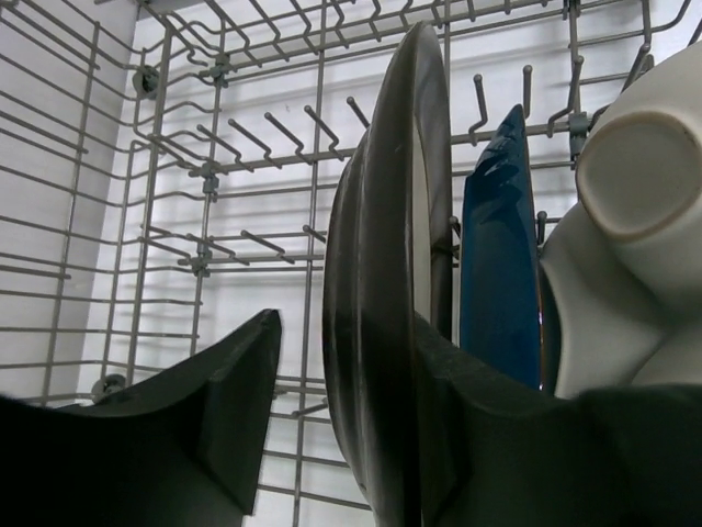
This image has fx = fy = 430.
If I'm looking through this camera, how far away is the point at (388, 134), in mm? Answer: Approx. 119 millimetres
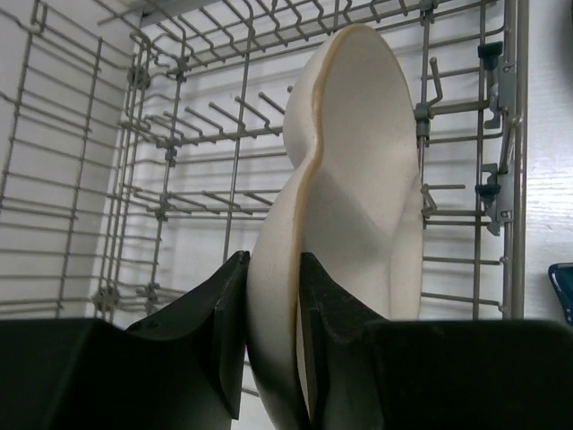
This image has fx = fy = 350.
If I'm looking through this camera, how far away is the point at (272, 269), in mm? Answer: Approx. 105 millimetres
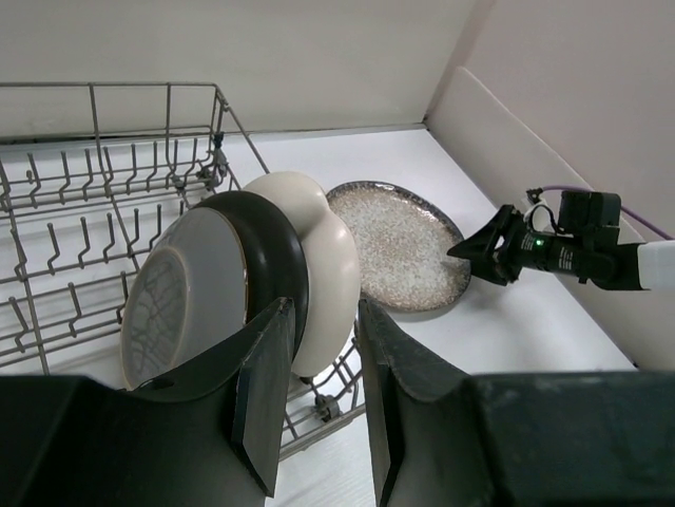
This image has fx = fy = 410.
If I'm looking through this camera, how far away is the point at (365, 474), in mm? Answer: Approx. 465 millimetres
